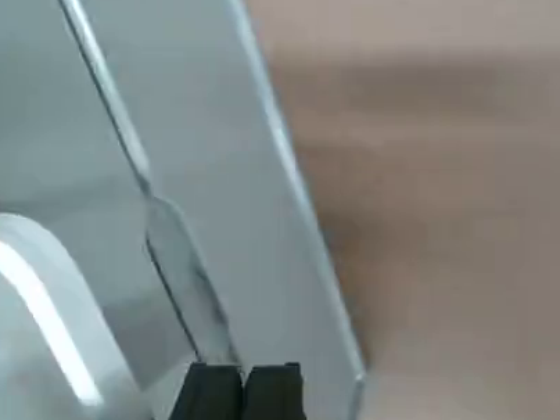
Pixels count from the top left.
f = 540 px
Tell which is farther away: the white handle at x=9, y=301 or point x=300, y=24.
Point x=300, y=24
What is the depth value of point x=24, y=11?
176 millimeters
Point x=541, y=132 is further than point x=76, y=297 by how much?
192 millimeters
Is point x=100, y=361 further away from the camera than point x=408, y=89?
No
If you stretched a string from the white handle at x=9, y=301 straight to point x=100, y=361, how long would it be?
33 millimeters
How far does point x=527, y=117 lie from the point of view of this shot?
320 millimeters
